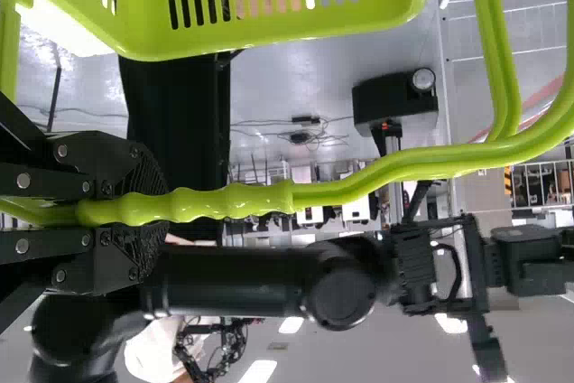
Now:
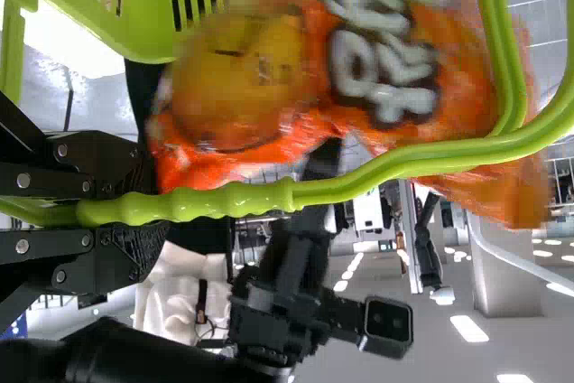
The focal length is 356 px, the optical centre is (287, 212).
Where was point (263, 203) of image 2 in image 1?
moved
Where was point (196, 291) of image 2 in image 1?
hidden
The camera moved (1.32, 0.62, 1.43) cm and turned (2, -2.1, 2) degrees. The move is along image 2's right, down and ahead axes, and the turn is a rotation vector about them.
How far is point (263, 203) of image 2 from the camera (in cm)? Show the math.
Match in image 1: it moved, so can't triangulate
Depth ~ 14.3 cm
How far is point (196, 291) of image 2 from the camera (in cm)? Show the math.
Match in image 1: hidden, so can't triangulate
Depth ~ 124.3 cm
